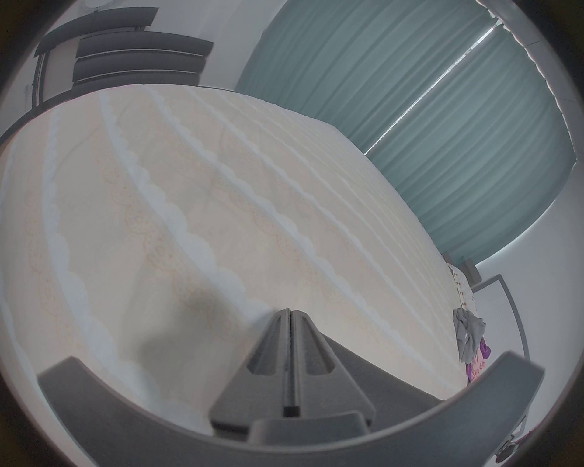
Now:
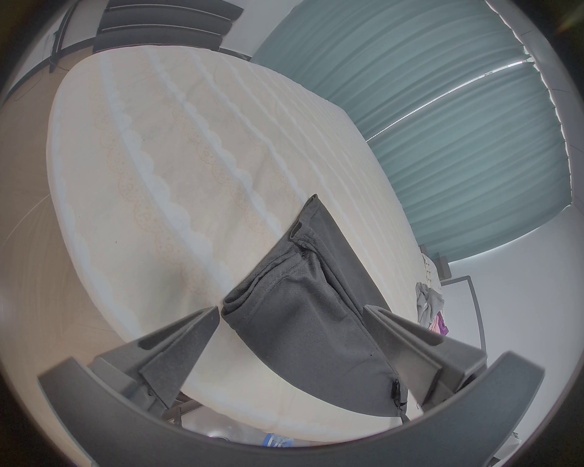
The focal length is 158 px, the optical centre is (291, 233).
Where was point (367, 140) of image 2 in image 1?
[365, 153]
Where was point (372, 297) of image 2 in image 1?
[404, 406]
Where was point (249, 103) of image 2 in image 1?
[167, 142]
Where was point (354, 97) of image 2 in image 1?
[342, 110]
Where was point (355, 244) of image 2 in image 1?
[377, 340]
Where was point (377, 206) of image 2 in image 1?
[398, 239]
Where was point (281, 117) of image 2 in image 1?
[229, 148]
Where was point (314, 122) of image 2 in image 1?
[292, 143]
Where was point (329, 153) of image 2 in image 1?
[319, 185]
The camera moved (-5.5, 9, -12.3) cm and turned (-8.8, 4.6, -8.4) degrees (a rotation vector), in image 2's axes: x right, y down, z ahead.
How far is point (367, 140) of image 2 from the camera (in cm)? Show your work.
Same point in image 1: (365, 153)
Lens distortion: too large to triangulate
Depth ~ 130.7 cm
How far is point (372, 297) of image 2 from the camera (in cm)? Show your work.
Same point in image 1: (404, 406)
Lens distortion: too large to triangulate
Depth ~ 26.3 cm
